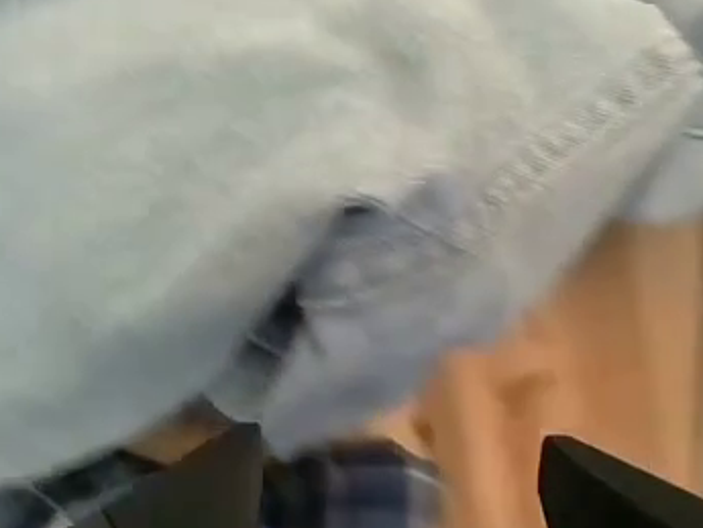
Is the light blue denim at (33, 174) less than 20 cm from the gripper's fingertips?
Yes
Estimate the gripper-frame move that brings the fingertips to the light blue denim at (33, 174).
7.2 cm left; 4.3 cm up; 4.1 cm forward
